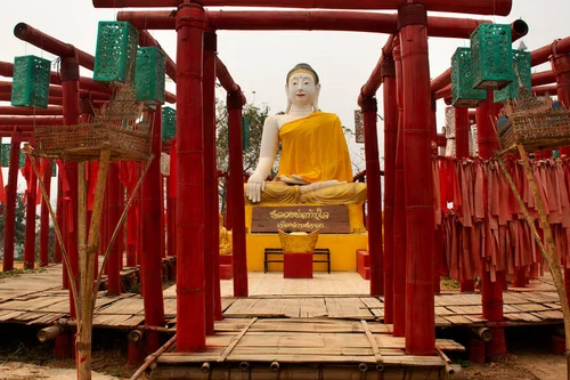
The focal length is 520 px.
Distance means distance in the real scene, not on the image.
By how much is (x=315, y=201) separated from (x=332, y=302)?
6004 millimetres

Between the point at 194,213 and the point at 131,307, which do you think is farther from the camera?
the point at 131,307

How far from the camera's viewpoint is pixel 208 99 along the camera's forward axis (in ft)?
19.7

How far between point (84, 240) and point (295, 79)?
1143cm

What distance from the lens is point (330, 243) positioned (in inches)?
474

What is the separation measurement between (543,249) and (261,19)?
3.73 meters

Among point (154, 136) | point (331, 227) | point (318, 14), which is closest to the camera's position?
point (318, 14)

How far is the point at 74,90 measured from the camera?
7.02m

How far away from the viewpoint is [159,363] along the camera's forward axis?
479cm

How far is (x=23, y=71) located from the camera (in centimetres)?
633

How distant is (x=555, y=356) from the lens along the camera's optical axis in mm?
6964

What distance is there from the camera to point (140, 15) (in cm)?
558

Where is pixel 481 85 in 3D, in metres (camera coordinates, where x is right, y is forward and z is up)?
(1.89, 4.92, 1.01)

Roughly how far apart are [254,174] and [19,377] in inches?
336

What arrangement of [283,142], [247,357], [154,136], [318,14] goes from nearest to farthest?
[247,357]
[318,14]
[154,136]
[283,142]

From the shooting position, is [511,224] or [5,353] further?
[5,353]

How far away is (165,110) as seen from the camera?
8359 mm

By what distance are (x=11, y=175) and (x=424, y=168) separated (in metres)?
11.0

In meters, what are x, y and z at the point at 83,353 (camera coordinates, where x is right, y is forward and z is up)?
(-1.69, 4.37, -1.37)

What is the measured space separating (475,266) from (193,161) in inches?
137

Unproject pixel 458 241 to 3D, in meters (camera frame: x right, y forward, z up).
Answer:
(2.05, 6.09, -0.60)

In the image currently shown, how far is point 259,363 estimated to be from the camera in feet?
15.7

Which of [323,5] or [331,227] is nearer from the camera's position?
[323,5]
